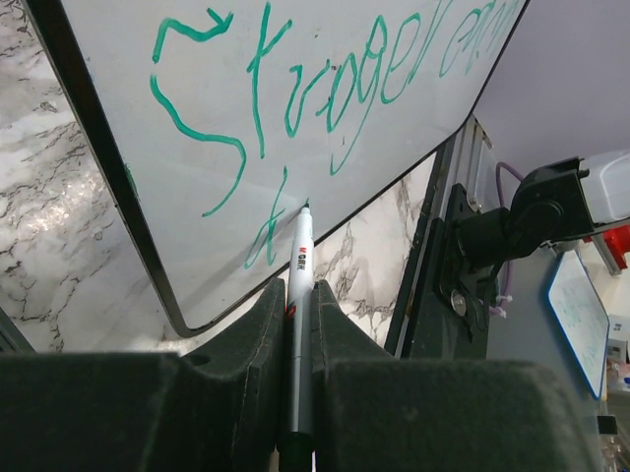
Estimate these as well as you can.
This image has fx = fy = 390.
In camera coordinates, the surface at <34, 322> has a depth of 16.2 centimeters.
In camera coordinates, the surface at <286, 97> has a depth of 13.7 centimeters.
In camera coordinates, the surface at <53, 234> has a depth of 17.7 centimeters.
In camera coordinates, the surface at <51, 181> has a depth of 18.2 centimeters.
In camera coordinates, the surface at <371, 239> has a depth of 35.5 centimeters.
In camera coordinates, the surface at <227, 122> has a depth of 12.3 centimeters.
